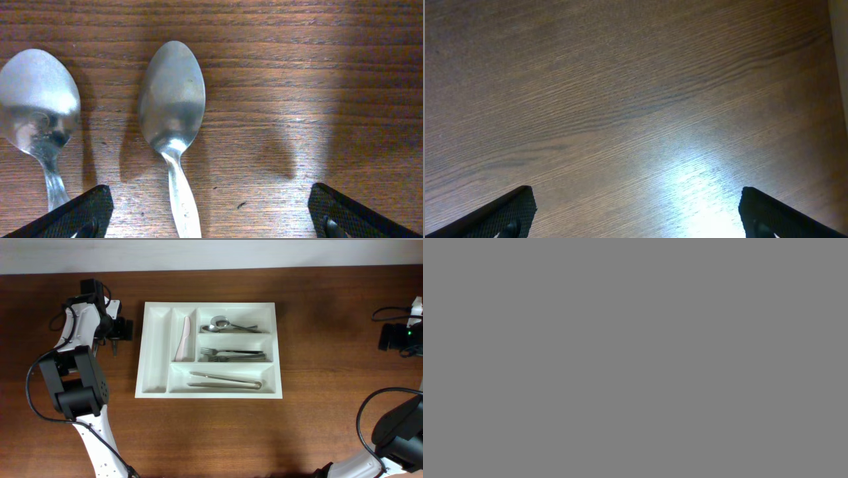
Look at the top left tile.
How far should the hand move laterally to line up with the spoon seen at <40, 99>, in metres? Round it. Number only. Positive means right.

-0.06

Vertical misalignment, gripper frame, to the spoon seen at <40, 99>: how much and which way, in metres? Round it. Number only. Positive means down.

-0.04

